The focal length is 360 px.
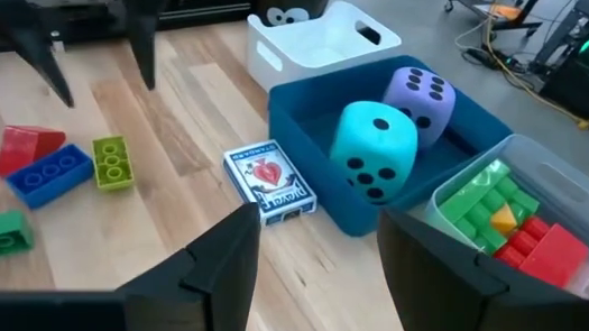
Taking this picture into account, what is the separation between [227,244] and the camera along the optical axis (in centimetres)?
7.8

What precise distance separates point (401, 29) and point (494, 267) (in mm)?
2990

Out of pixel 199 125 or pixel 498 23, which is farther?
pixel 498 23

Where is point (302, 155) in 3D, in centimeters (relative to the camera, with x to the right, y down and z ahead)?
(0.8, -1.1, 37.9)

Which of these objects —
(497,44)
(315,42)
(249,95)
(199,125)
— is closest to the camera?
(199,125)

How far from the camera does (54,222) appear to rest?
12.66 inches

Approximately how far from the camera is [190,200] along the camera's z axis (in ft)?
1.20

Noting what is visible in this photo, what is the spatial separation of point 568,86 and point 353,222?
2.79 m

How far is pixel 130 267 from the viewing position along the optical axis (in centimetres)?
30.9

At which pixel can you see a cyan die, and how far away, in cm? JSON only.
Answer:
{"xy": [376, 149], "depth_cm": 35.1}

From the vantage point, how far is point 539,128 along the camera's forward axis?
2.24 m

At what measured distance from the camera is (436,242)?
3.16 inches

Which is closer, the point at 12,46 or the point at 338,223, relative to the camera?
the point at 12,46

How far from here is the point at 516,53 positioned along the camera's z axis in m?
2.84

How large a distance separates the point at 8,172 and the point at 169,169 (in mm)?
145

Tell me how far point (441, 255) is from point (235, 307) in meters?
0.04

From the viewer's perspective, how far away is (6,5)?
22.7 centimetres

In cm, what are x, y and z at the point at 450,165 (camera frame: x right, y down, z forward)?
(20.4, 0.0, 48.5)

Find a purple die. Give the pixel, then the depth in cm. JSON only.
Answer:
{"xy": [423, 99], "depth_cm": 42.5}
